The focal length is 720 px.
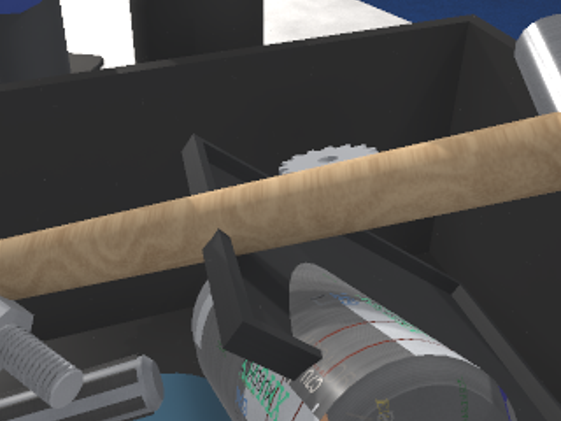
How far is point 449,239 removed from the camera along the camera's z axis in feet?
1.558

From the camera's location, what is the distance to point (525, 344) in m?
0.422

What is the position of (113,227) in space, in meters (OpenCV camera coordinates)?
(-0.062, 0.006, 0.261)

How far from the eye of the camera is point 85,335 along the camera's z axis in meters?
0.432

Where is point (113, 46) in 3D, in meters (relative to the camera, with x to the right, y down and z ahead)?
(-0.187, -0.183, 0.780)

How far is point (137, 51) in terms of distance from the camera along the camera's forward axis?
39.5 centimetres

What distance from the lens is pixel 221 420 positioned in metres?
0.300

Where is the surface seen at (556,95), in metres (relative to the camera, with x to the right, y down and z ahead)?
(0.089, -0.038, 0.239)

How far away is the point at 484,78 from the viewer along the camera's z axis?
0.403 meters

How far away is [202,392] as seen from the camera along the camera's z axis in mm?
303

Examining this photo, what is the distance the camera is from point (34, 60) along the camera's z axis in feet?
1.546

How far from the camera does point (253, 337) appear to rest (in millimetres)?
205
